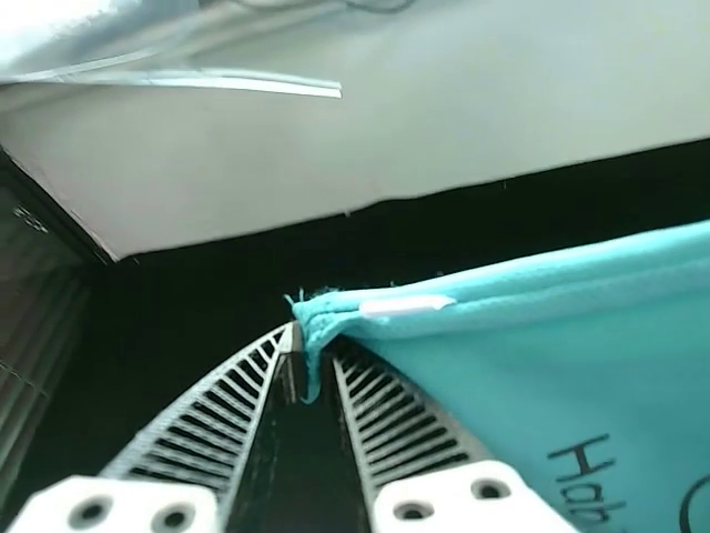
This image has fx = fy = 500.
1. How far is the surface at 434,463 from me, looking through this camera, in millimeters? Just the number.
89
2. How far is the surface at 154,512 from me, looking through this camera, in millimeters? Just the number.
70
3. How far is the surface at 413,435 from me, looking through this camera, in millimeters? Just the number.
94
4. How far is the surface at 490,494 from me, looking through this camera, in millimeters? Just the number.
78
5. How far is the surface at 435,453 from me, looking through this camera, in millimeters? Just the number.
90
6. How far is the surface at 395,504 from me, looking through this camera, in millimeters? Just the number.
74
